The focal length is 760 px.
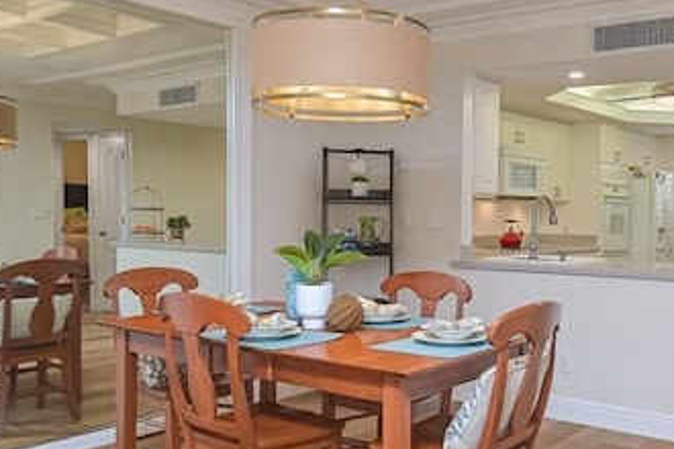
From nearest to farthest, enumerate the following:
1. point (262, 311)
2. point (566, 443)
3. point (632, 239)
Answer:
point (262, 311), point (566, 443), point (632, 239)

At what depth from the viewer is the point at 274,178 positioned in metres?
4.88

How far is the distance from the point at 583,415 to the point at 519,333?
7.89ft

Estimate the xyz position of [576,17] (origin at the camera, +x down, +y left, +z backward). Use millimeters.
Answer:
(-1204, -1393, -4274)

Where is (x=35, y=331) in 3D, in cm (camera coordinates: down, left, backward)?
(55, 154, -420)

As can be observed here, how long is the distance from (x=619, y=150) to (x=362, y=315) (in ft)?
17.1

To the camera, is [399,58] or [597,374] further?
[597,374]

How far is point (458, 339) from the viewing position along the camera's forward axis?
2675 mm

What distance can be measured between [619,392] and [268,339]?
7.91 feet

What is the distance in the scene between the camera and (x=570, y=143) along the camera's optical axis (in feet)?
23.8

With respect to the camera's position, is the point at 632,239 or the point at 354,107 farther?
the point at 632,239

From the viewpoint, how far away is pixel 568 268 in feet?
14.6

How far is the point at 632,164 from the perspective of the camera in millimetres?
7632

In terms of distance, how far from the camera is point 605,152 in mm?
7123

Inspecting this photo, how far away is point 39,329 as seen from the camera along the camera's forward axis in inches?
166

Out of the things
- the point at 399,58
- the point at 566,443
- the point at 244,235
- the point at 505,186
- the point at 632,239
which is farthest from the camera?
the point at 632,239

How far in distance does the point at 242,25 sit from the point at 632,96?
13.9 ft

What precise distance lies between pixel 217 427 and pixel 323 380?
43 cm

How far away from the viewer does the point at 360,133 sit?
535cm

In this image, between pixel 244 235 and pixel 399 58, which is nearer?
pixel 399 58

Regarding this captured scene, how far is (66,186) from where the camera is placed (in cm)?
422

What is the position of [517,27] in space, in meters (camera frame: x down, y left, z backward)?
(-1.21, -1.11, -4.55)

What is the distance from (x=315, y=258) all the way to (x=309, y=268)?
0.06 metres
